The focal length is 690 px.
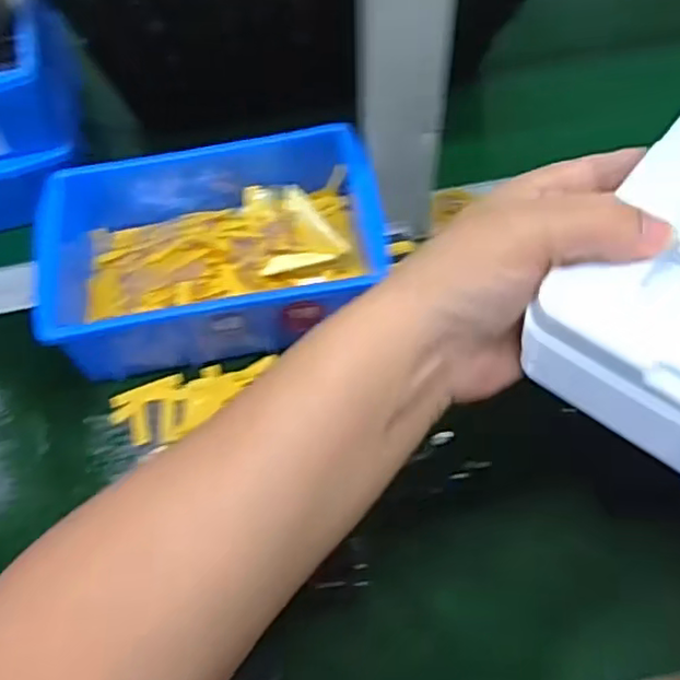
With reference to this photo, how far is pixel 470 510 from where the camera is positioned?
0.372m

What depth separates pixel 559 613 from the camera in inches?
13.97

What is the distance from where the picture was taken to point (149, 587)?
22.7 centimetres

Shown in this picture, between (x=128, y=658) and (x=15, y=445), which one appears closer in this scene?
(x=128, y=658)

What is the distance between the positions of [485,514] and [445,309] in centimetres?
17.4

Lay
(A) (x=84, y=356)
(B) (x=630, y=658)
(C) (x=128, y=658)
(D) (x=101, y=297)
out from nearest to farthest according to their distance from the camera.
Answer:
(C) (x=128, y=658) → (B) (x=630, y=658) → (A) (x=84, y=356) → (D) (x=101, y=297)

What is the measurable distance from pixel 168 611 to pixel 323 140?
333mm

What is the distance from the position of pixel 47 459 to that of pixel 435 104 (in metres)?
0.305

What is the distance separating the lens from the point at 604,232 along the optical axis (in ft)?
0.724

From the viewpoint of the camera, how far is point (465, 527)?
14.49 inches

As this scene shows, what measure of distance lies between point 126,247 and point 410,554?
26.7cm

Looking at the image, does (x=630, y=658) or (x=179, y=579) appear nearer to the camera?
(x=179, y=579)

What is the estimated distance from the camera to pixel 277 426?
0.242 m

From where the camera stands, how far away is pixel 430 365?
24.5cm

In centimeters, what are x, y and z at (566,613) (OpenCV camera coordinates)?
(11.6, 14.0, 35.5)

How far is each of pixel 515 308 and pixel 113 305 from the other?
295mm

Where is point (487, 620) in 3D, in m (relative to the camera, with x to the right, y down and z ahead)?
(0.074, 0.141, 0.349)

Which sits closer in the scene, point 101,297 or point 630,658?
point 630,658

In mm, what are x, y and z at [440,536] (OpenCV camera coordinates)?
(53, 103, 364)

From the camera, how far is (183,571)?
0.228m

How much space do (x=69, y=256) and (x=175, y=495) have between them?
26.0 cm

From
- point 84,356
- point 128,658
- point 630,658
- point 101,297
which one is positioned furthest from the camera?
point 101,297

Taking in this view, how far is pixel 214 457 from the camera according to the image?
24.2 centimetres
